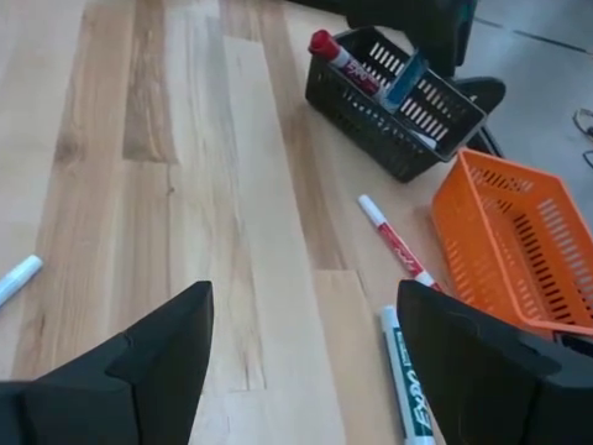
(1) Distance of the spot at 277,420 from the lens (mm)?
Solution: That's 222 millimetres.
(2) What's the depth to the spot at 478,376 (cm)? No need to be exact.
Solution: That's 7 centimetres.
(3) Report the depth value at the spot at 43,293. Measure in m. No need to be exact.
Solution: About 0.21 metres from the camera.
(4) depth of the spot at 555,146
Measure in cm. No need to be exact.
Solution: 256 centimetres, roughly.
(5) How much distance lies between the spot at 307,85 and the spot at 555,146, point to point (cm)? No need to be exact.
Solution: About 270 centimetres.
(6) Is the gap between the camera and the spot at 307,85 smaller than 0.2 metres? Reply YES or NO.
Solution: NO
